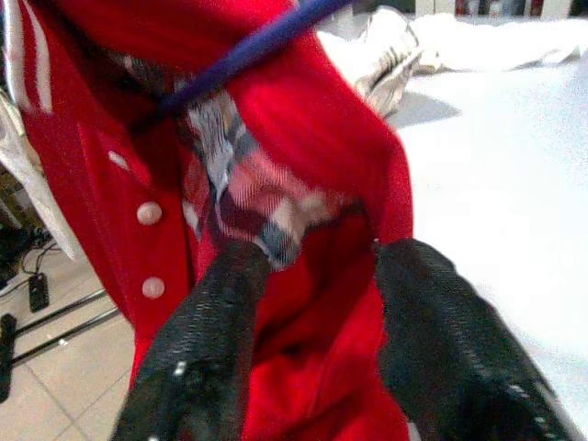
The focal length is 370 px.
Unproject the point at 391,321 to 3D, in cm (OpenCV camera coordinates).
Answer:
(2.3, 2.4, 8.5)

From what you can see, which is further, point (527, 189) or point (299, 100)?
point (527, 189)

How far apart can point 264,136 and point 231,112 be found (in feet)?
0.055

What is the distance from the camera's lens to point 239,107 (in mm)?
123

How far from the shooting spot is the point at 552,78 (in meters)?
0.454

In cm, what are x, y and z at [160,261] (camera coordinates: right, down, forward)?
(-6.8, 2.3, 19.2)

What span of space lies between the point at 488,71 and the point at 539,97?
129 mm

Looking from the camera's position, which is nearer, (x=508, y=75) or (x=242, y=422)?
(x=242, y=422)

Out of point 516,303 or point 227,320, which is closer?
point 227,320

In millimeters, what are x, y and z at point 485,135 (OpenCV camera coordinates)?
(188, -79, 360)

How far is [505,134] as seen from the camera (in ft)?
1.162

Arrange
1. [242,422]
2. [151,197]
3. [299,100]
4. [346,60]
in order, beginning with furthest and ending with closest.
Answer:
[346,60] > [151,197] > [299,100] > [242,422]

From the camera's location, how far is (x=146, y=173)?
0.167 m

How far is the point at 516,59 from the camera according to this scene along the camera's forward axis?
0.508 meters

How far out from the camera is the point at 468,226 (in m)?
0.256

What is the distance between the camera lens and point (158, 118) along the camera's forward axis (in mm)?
157

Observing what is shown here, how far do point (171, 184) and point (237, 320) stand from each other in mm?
125

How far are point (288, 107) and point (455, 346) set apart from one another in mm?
82

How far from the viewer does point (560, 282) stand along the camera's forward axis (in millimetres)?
205

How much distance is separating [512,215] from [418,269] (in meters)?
0.219

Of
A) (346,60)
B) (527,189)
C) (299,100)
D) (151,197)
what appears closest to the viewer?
(299,100)

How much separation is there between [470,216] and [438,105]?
0.231 meters

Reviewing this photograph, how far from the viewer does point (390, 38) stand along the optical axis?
36.8 cm
